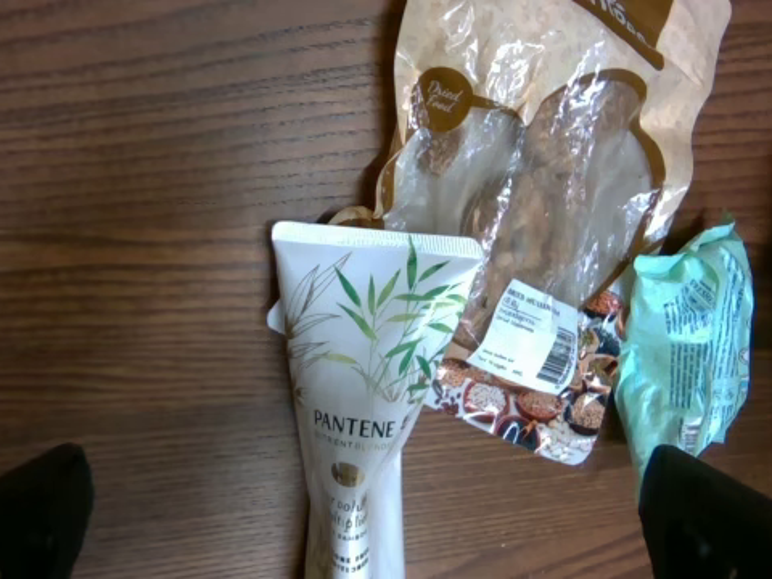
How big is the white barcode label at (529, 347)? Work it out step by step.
True span ≈ 3.8 cm
Edge pixels: (513, 381), (554, 299)
Span in the image = √((554 - 513)² + (381 - 299)²) = 92 px
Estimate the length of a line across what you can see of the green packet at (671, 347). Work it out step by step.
True span ≈ 5.7 cm
Edge pixels: (624, 344), (748, 353)
Span in the image = √((748 - 624)² + (353 - 344)²) = 124 px
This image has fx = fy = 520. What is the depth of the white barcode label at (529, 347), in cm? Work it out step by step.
Depth = focal length × true span / span in the image = 520 × 3.8 / 92 = 21.5 cm
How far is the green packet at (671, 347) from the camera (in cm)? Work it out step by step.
Depth = focal length × true span / span in the image = 520 × 5.7 / 124 = 23.9 cm
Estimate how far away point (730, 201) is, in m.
0.27
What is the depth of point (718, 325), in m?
0.23
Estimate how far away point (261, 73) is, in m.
0.20
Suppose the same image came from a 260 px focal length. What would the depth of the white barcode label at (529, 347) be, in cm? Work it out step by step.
Depth = focal length × true span / span in the image = 260 × 3.8 / 92 = 10.7 cm
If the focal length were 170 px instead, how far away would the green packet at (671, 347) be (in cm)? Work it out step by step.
Depth = focal length × true span / span in the image = 170 × 5.7 / 124 = 7.8 cm
